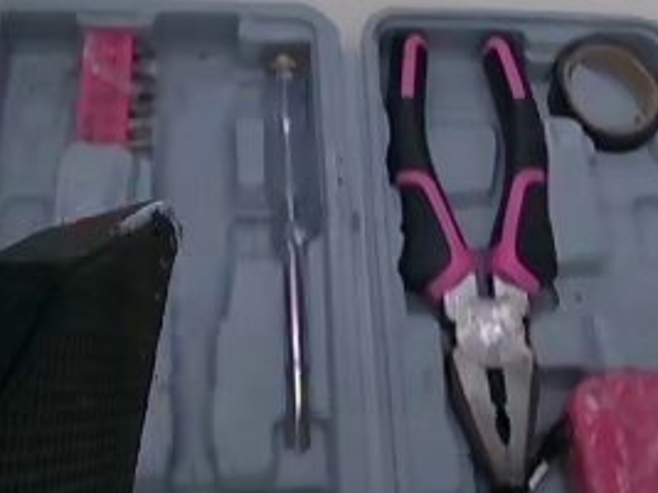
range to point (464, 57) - 13.2 inches
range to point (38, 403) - 2.8 inches
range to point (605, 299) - 11.8 inches
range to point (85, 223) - 3.8 inches
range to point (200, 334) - 11.3 inches
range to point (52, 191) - 12.1 inches
